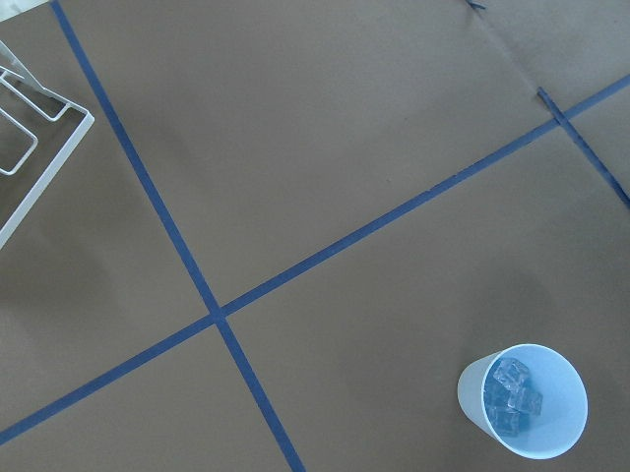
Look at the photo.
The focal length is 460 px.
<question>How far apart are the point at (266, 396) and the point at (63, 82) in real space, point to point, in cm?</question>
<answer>37.8 cm</answer>
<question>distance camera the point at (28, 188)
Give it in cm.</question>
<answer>43.2 cm</answer>
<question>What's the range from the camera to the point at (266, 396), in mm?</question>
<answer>391 mm</answer>
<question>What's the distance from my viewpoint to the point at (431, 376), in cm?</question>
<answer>40.1 cm</answer>
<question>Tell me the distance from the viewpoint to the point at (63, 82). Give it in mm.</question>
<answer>472 mm</answer>
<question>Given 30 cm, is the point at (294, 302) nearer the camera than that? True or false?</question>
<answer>False</answer>
